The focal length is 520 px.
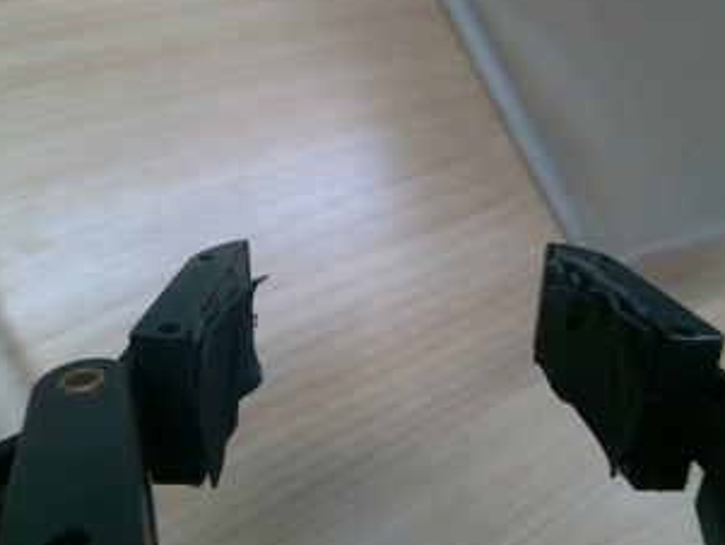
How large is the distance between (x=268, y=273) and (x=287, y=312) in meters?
0.013

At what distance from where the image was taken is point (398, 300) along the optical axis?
0.547ft

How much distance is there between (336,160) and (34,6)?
0.102 m

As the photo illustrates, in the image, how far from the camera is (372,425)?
157mm

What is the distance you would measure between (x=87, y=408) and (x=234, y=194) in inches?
4.14

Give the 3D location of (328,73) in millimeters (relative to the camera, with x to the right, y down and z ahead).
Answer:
(-12, -67, 176)

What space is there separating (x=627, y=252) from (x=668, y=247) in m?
0.016

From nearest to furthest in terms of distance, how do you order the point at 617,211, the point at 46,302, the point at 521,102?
the point at 46,302
the point at 617,211
the point at 521,102

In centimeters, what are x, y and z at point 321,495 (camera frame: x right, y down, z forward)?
(-1.2, 6.4, 14.9)

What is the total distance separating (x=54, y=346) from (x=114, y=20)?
10.1cm

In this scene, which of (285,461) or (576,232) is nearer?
(285,461)

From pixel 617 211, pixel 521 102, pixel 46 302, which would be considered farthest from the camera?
pixel 521 102

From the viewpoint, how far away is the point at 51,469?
53mm

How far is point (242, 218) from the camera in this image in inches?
6.23

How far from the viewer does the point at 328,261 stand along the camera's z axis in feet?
0.535

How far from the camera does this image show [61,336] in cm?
13.9

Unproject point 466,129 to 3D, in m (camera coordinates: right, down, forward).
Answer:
(0.036, -0.051, 0.186)

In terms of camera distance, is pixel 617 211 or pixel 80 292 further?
pixel 617 211

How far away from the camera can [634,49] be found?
13.7cm

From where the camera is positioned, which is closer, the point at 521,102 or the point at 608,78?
the point at 608,78

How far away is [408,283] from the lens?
6.64 inches

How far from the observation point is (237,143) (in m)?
0.162

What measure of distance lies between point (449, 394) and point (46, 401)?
12.3 cm
